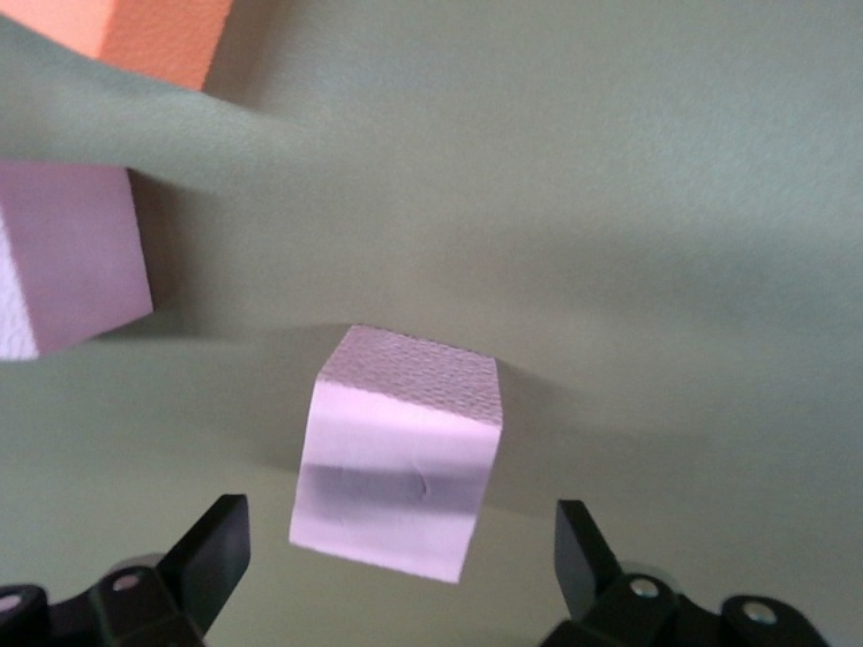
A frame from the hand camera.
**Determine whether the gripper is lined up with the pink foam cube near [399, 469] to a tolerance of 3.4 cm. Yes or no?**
yes

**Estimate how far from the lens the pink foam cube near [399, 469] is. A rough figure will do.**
The pink foam cube near [399, 469] sits about 16 cm away.

